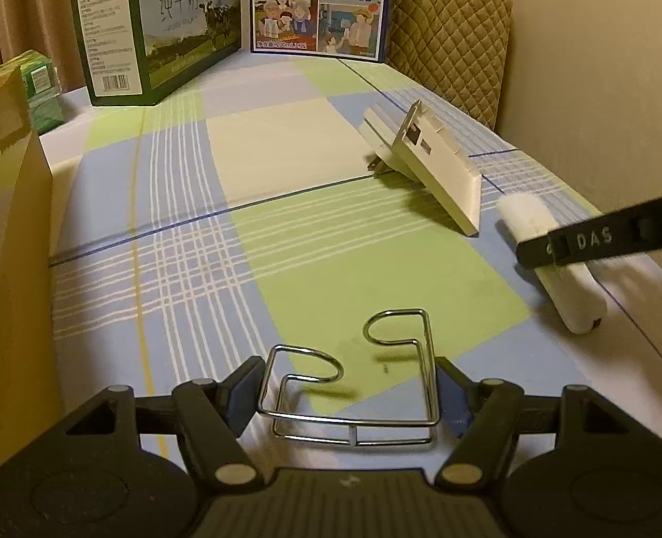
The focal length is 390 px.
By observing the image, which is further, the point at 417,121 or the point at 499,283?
the point at 417,121

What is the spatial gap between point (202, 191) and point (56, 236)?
0.133 m

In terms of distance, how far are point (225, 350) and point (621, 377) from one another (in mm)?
239

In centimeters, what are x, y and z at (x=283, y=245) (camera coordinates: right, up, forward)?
(-3.2, 1.6, 26.0)

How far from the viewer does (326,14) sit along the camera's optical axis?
50.8 centimetres

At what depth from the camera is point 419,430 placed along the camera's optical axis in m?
0.170

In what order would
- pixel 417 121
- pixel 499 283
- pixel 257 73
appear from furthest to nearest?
pixel 257 73 > pixel 417 121 > pixel 499 283

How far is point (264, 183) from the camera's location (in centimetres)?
31.0

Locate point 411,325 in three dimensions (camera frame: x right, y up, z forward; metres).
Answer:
(0.045, -0.032, 0.215)

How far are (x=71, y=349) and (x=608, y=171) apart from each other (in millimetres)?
937

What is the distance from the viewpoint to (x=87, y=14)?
0.338 metres

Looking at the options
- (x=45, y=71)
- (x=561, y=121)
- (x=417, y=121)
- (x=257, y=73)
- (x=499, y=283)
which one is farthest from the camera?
(x=561, y=121)

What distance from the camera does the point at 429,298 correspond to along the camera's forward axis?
0.230 meters

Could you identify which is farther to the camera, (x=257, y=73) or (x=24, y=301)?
(x=257, y=73)

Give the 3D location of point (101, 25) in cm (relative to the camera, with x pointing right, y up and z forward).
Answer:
(-29.3, 30.2, 34.8)

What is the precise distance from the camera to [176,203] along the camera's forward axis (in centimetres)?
28.9

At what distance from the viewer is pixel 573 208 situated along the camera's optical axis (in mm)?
304

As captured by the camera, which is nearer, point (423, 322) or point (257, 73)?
point (423, 322)

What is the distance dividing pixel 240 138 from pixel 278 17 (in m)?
0.318

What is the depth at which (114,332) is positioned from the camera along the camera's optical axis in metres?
0.204

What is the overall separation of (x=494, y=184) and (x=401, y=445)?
0.827ft

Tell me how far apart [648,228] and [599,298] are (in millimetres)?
105

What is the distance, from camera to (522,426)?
0.084 m
